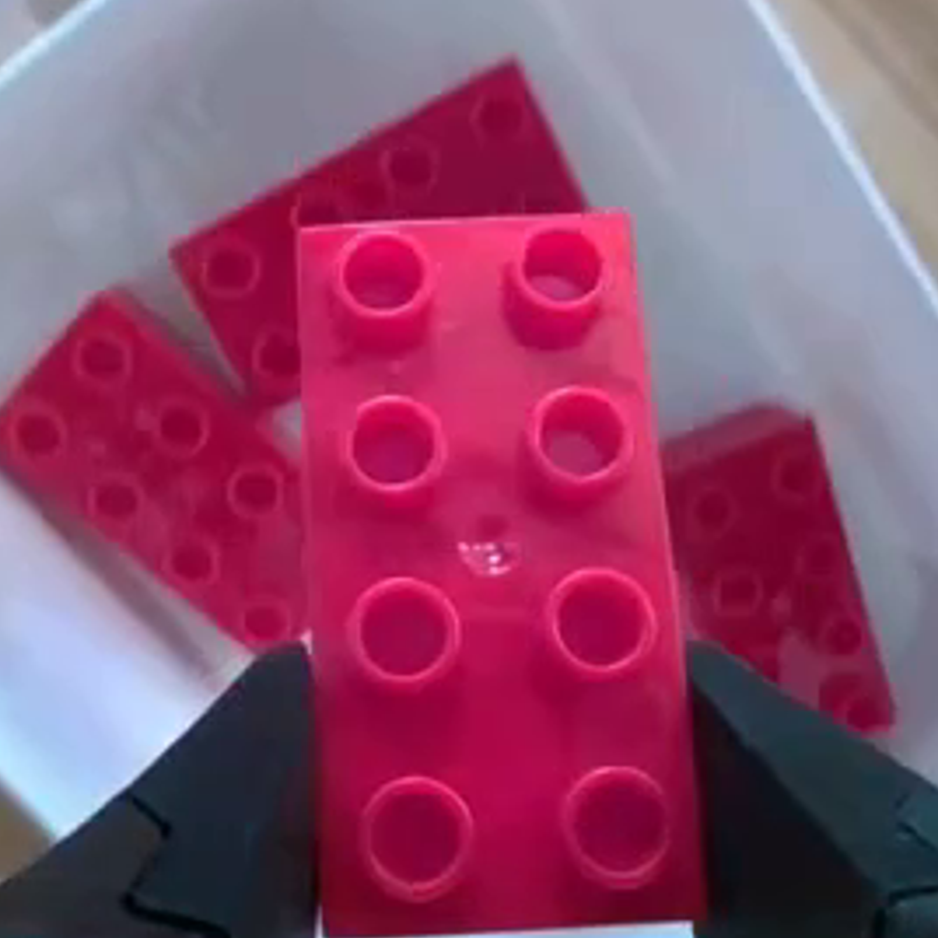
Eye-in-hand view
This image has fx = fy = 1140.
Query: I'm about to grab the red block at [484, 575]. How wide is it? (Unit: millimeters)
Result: Approximately 31 millimeters
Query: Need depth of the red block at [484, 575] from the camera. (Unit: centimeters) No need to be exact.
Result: Approximately 10 centimeters
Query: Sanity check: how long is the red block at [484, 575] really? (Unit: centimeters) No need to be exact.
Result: Approximately 6 centimeters
